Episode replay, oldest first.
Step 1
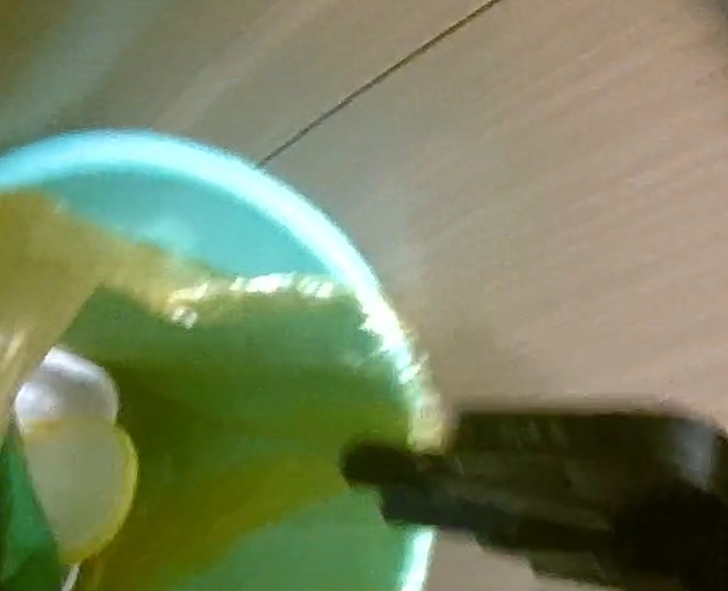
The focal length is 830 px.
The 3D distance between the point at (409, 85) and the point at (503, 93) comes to 2 inches.
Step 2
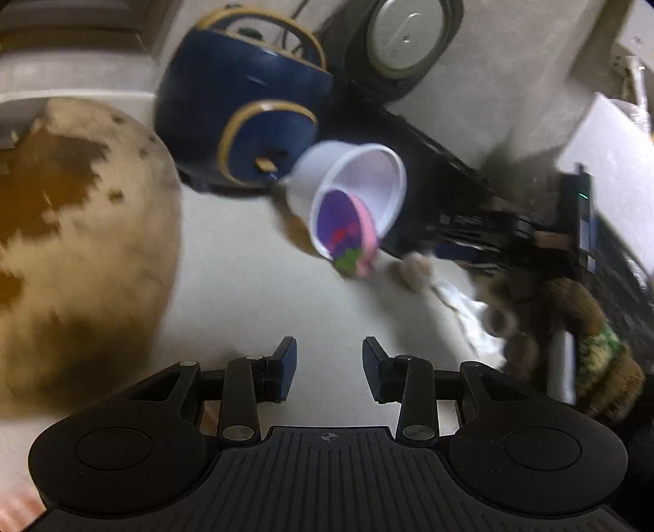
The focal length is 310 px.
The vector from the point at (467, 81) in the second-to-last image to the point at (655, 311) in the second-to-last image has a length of 6 inches.
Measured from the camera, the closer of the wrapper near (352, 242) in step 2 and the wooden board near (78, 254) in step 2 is the wooden board.
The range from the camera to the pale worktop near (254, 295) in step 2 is 10 inches.
